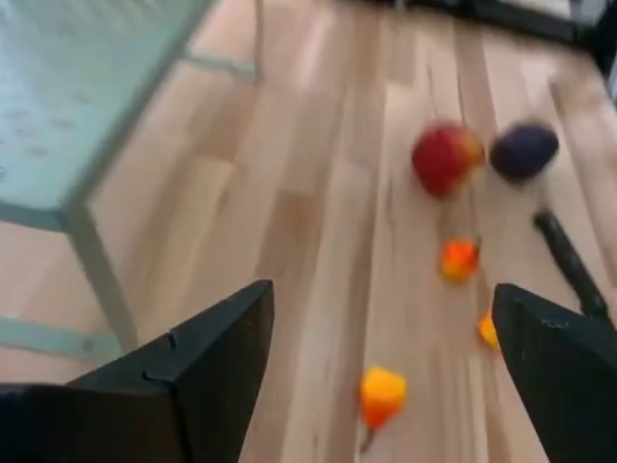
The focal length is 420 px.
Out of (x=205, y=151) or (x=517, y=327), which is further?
(x=205, y=151)

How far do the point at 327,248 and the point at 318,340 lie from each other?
7.6 cm

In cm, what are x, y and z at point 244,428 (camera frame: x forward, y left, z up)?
(8.9, 1.3, -4.2)

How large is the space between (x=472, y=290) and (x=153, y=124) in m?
0.314

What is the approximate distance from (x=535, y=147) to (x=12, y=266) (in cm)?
43.0

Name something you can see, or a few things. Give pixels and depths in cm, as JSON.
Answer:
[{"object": "tiny orange fruit", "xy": [381, 391], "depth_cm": 25.2}]

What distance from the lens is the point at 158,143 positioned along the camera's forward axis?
0.375 m

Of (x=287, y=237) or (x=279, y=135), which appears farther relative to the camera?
(x=279, y=135)

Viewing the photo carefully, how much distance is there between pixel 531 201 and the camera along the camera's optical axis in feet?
1.305

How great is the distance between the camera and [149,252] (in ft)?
1.029

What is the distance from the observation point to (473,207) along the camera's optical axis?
1.255ft

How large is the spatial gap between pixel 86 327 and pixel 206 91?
25.0 cm

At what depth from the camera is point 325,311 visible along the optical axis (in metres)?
0.303

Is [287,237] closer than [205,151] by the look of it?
Yes

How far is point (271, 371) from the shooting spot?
0.274 meters

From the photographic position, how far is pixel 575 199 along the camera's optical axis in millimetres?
408

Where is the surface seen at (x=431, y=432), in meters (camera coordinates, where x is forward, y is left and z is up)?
(0.262, -0.080, -0.131)

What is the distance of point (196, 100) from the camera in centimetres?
41.3
